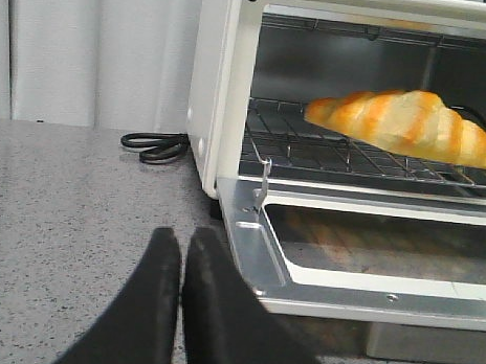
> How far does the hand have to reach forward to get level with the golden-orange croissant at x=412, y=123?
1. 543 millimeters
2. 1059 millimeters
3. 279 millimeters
3.
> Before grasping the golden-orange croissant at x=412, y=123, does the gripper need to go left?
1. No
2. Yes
1.
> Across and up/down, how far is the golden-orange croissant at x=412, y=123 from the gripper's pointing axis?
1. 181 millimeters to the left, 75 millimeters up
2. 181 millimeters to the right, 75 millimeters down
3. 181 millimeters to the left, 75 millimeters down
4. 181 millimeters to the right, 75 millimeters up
2.
